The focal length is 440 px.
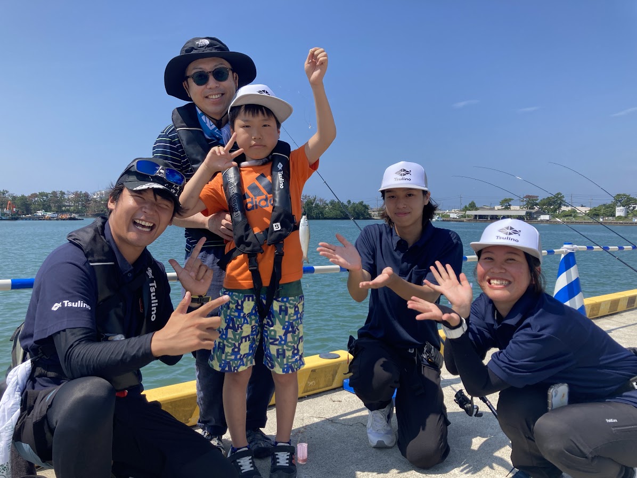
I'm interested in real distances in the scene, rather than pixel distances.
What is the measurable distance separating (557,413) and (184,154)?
2692 mm

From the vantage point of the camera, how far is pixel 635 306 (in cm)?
776

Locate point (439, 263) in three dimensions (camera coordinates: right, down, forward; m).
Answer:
(0.73, 0.15, 2.66)

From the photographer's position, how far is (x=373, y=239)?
11.2ft

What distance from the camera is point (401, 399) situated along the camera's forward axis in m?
3.19

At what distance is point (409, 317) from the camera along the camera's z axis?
3.28 m

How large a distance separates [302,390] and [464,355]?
1.78m

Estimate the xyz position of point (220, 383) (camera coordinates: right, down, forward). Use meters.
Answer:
(-0.66, 0.97, 2.97)

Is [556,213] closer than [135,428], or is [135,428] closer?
[135,428]

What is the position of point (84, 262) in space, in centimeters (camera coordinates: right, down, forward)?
(-109, 11, 204)

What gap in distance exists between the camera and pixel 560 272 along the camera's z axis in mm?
5938

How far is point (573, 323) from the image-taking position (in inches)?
94.7

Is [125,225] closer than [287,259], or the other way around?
[125,225]

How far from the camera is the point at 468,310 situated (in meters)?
2.54

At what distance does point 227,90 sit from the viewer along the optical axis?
3.02 metres

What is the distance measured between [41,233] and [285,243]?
2549 inches

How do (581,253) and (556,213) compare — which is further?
(581,253)

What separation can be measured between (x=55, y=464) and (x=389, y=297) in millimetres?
2246

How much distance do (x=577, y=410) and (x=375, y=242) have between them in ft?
5.48

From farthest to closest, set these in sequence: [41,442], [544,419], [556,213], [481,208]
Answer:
[481,208], [556,213], [544,419], [41,442]

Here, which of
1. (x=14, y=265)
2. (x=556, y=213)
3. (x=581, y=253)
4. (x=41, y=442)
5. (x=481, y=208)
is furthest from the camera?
(x=581, y=253)

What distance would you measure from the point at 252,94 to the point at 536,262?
193 cm

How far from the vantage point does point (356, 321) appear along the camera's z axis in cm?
1070
